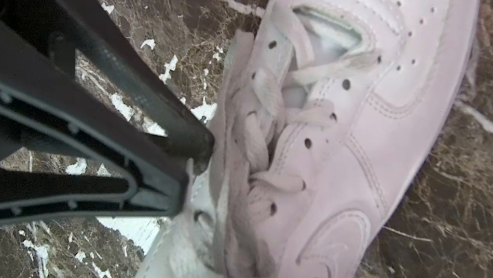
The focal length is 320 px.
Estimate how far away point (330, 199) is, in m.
0.125
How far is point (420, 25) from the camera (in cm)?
12.7
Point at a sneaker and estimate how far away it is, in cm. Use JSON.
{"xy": [341, 85], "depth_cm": 12.4}
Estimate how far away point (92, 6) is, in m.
0.110
